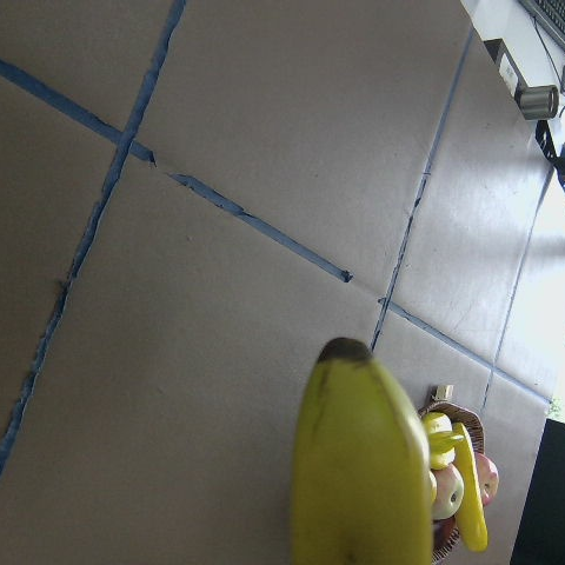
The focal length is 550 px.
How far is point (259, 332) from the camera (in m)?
0.520
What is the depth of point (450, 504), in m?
0.716
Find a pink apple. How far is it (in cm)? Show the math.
Position in the image: (449, 499)
Edge pixels: (447, 466), (447, 517)
Size in pixels = 517 − 466 = 51 px
True size ≈ 6.5 cm
Distance from the camera = focal length × true size ÷ size in pixels = 550 × 6.5 ÷ 51 = 70.1 cm
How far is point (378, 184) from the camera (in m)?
0.628
